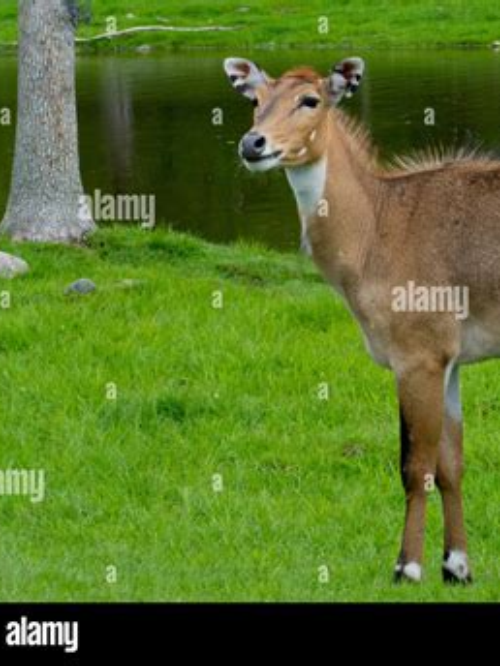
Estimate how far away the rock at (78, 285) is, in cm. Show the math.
Edges: (66, 287), (96, 287)
Actual size ~ 27.7 cm
Apparent size = 96 - 66 = 30 px
Focal length ~ 1730 px
Depth = focal length * actual size / apparent size = 1730 * 27.7 / 30 = 1597.4 cm
